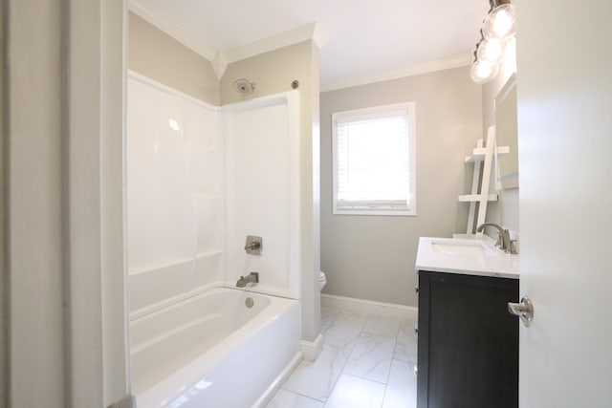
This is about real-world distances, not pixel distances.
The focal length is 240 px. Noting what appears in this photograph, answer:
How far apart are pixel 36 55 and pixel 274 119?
1.76 meters

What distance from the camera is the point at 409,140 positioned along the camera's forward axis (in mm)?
2346

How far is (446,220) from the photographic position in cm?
225

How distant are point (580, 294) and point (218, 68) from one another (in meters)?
2.52

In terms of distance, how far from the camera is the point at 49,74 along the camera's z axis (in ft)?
0.86

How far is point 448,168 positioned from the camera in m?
2.23

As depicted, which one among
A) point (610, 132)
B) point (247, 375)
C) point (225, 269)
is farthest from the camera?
point (225, 269)

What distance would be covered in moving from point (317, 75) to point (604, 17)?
5.61 ft

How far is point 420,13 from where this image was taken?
5.52 ft

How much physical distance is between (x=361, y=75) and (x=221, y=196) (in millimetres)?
1860

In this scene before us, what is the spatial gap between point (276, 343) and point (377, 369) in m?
0.75

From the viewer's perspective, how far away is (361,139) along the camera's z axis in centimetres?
256

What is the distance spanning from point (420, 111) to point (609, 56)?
2.11 meters

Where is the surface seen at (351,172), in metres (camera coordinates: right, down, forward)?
(0.49, -0.34, 2.60)

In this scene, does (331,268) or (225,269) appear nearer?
(225,269)

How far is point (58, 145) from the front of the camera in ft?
0.88

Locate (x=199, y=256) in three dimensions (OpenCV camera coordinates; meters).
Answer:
(-0.86, 0.43, 1.94)

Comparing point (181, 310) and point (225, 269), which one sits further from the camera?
point (225, 269)

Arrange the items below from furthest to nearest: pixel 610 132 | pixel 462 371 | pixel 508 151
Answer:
pixel 508 151 > pixel 462 371 > pixel 610 132

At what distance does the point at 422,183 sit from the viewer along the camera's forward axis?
91.4 inches

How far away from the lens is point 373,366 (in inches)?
67.4

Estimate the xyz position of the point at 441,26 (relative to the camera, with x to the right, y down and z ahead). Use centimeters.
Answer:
(101, -133, 180)

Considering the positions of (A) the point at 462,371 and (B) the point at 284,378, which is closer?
(A) the point at 462,371
